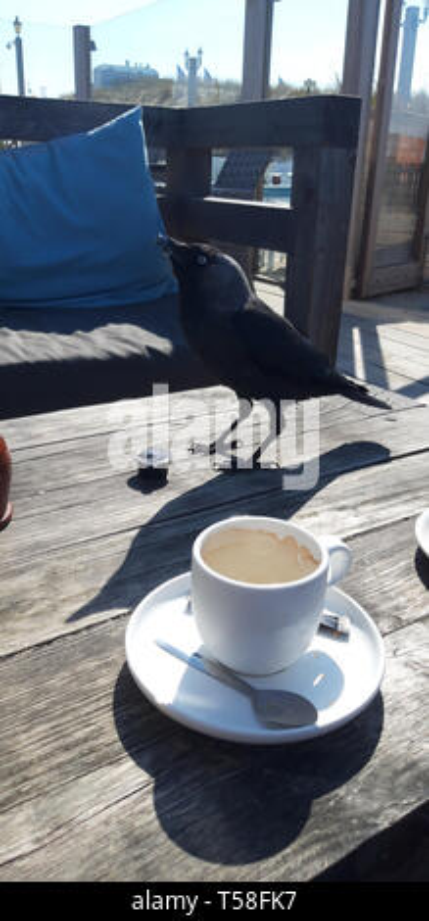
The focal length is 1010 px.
| the white coffee cup aperture needed | 88 millimeters |
| depth at the white saucer at (230, 708) | 564 millimeters |
| the white saucer at (230, 708) maximum length | 148 millimeters |
